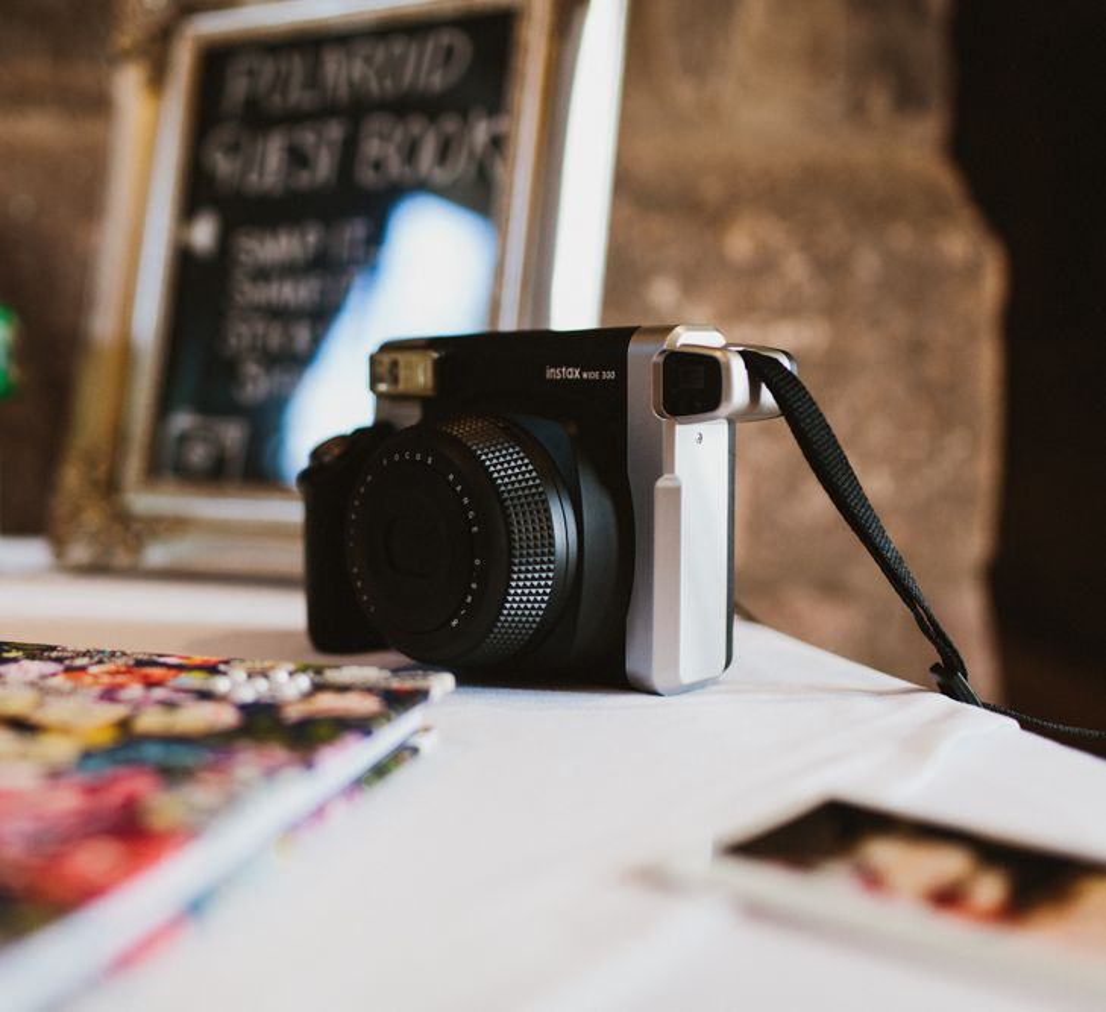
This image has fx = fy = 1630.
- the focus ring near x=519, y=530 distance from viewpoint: 51 cm
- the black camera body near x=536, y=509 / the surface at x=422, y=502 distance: 4 cm
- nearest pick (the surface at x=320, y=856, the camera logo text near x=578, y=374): the surface at x=320, y=856
